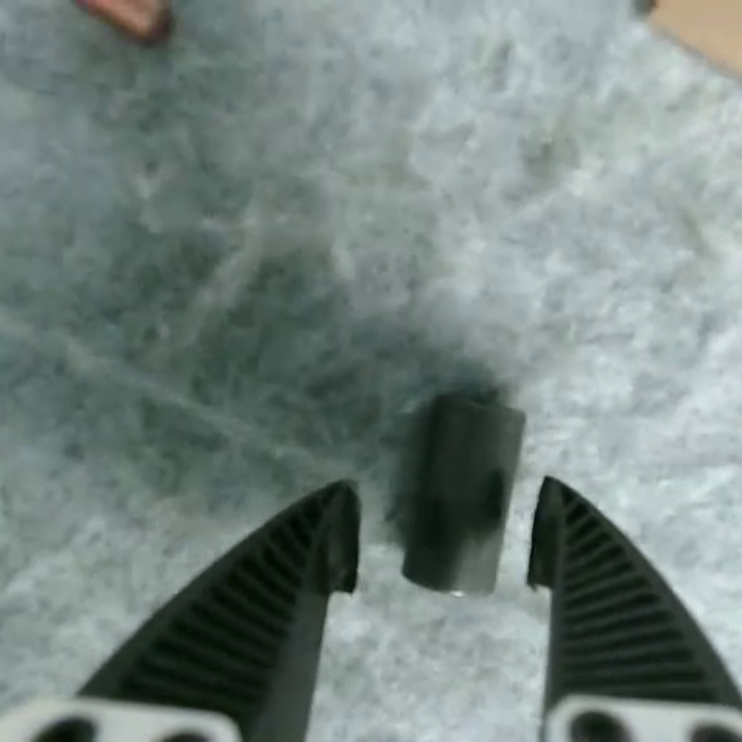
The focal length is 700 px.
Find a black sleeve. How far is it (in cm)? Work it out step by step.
Pixel: (461, 492)
Edge pixels: (441, 592), (477, 402)
Span in pixels = √((477 − 441)² + (592 − 402)²) = 193 px
Physical span ≈ 3.4 cm
Depth = focal length × physical span ÷ span in pixels = 700 × 3.4 ÷ 193 = 12.3 cm
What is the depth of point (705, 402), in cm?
13.8
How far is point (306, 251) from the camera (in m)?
0.13
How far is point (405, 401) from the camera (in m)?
0.13
